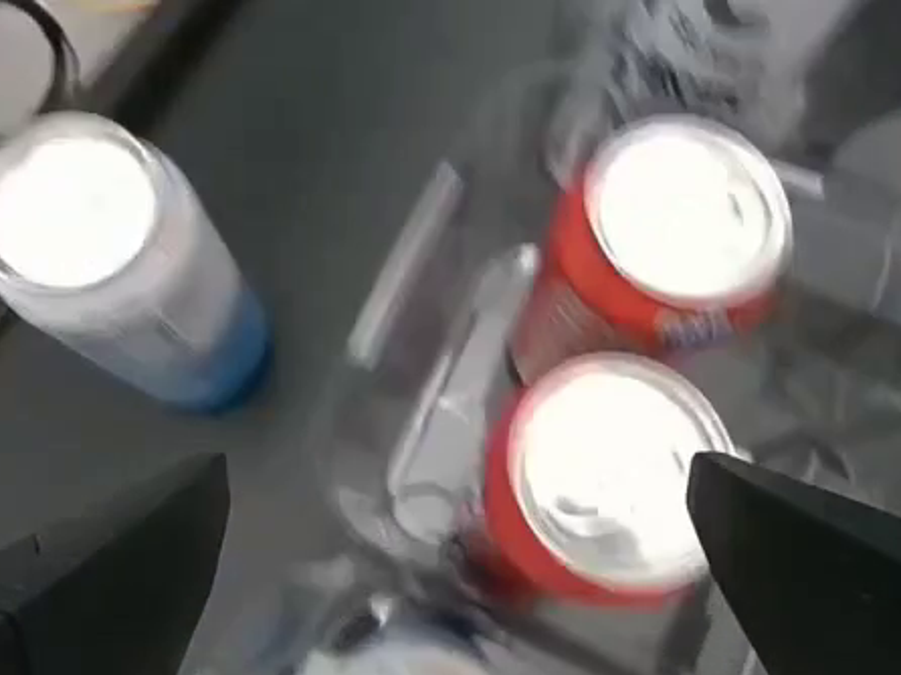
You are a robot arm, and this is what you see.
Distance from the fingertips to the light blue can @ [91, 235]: 13.1 centimetres.
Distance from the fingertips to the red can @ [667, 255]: 9.5 centimetres.
